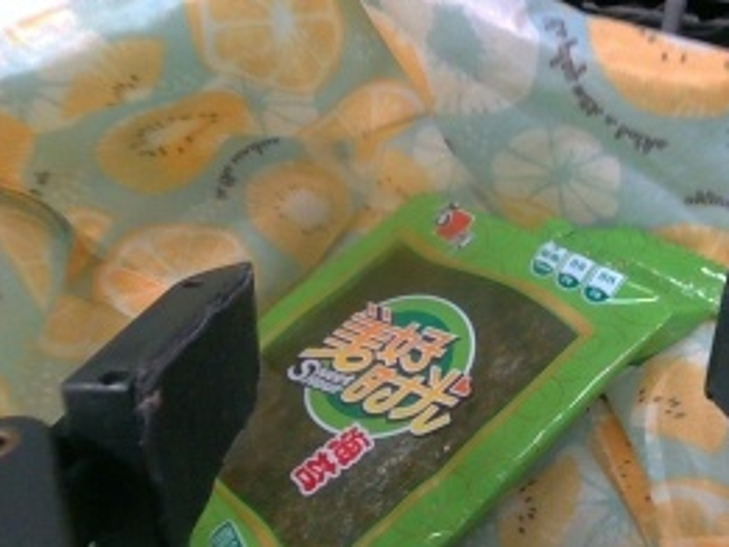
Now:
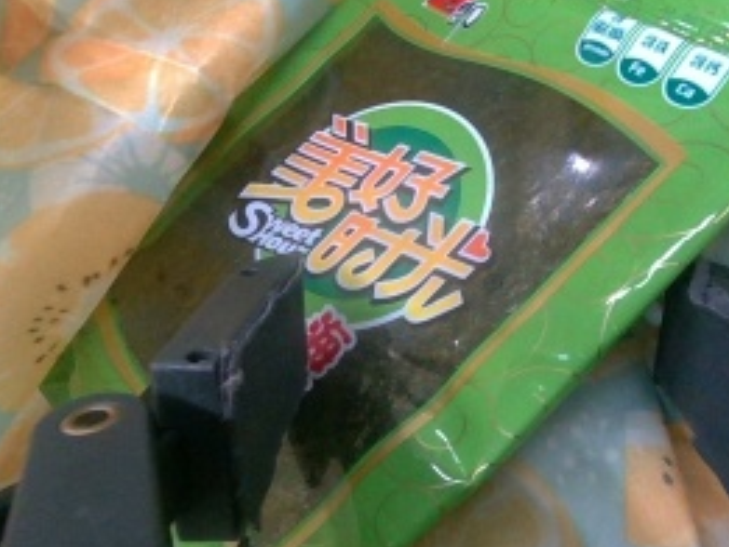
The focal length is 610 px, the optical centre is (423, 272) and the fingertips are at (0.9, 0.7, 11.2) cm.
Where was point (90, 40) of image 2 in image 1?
[127, 272]
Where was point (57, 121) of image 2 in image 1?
[103, 327]
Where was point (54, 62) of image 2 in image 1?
[104, 288]
